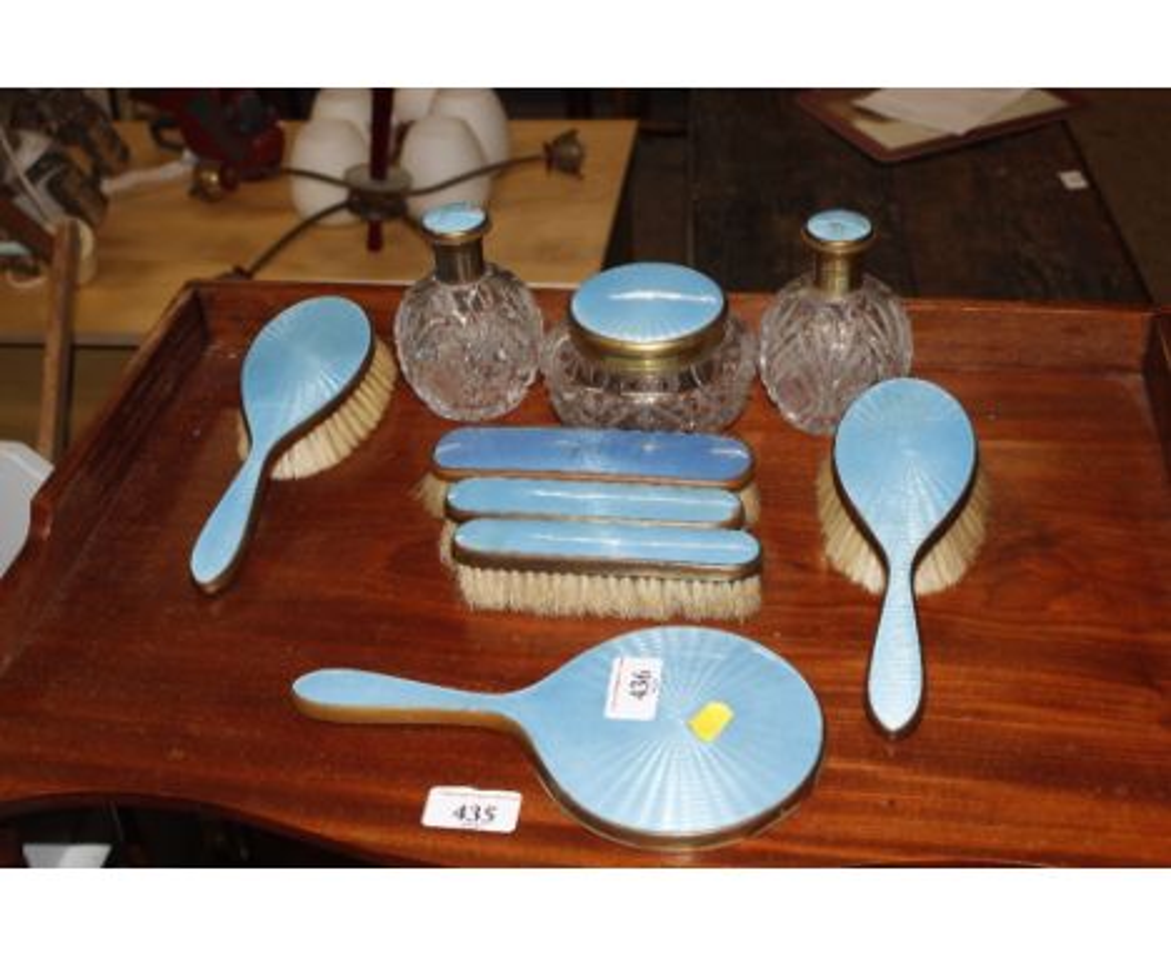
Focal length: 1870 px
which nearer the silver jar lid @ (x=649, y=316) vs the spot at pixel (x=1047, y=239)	the silver jar lid @ (x=649, y=316)
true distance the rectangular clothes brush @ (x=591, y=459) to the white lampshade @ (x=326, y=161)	82.6 centimeters
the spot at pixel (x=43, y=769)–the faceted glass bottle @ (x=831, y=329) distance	52.8 centimeters
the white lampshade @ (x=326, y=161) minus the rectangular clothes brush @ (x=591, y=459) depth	72.6 centimeters
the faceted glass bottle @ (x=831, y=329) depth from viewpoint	115.2 centimeters
